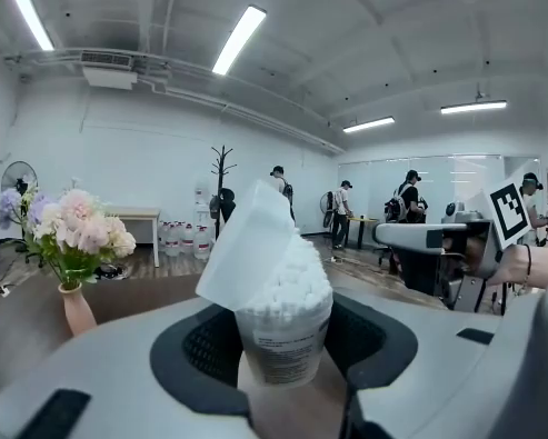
The distance between the lens and the spot at (370, 91) is 272 cm.
distance from the spot at (370, 91) to the spot at (262, 146) is roughly 270 cm
The 3D distance between the spot at (177, 83) and the spot at (153, 127) comes to 87 cm.
Of the spot at (177, 83) and the spot at (424, 138), nearest the camera position is the spot at (177, 83).
The camera is separated from the spot at (380, 122) by 260 cm.
Of the spot at (344, 253) and the spot at (153, 127), the one farther from the camera is the spot at (344, 253).
Relative to the camera, the spot at (262, 146) sits at a depth of 345 cm.
